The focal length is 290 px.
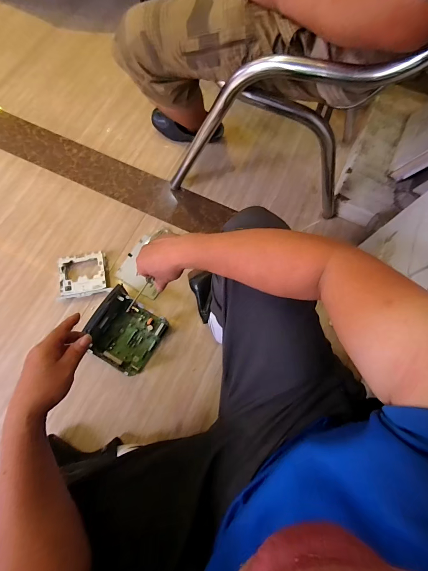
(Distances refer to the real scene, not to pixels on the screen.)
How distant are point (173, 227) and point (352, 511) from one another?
2.985ft

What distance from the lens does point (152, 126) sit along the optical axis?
1.13 metres

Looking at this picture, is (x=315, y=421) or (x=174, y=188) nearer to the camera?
(x=315, y=421)

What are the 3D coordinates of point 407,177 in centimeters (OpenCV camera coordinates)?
(66.4, -37.0, 99.5)

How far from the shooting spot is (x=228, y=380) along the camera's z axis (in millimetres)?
539

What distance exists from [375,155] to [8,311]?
1.33 metres

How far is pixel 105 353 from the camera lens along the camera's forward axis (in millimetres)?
815

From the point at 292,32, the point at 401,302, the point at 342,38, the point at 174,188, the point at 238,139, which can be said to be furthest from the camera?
the point at 238,139

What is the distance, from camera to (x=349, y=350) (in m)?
0.31

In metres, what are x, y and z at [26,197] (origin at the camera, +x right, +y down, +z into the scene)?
(-0.659, -0.309, 1.018)

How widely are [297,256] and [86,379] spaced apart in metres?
0.75

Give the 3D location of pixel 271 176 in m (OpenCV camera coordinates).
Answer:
(0.220, -0.417, 1.106)

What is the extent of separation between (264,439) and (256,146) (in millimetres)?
1041

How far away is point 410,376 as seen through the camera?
0.22m

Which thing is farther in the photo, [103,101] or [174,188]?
[103,101]

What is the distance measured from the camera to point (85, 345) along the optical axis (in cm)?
42.2

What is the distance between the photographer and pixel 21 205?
100.2 centimetres

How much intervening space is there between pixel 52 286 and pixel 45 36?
1.21m

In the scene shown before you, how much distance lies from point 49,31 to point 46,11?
0.28 meters

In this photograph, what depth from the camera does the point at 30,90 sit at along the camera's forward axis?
121.8 cm

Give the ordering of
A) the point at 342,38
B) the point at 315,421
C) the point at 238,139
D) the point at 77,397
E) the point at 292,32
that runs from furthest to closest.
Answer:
the point at 238,139 > the point at 77,397 > the point at 292,32 > the point at 342,38 > the point at 315,421

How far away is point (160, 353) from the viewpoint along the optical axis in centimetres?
86.8
